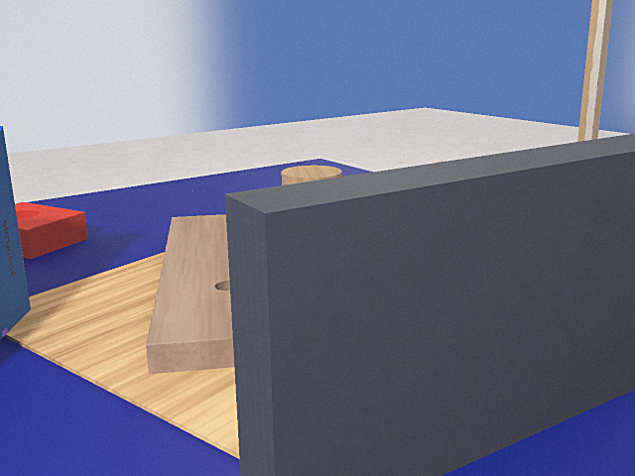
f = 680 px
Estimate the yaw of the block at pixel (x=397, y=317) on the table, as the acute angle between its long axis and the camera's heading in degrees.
59°.
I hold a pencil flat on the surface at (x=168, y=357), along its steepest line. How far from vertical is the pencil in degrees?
0°.
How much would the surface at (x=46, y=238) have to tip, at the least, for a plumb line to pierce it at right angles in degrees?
90°.
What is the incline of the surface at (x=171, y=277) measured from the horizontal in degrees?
0°.
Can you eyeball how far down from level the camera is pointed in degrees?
18°.
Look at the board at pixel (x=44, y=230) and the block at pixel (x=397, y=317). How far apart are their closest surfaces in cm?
28.0cm.
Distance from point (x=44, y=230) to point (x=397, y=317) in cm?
31.7cm.
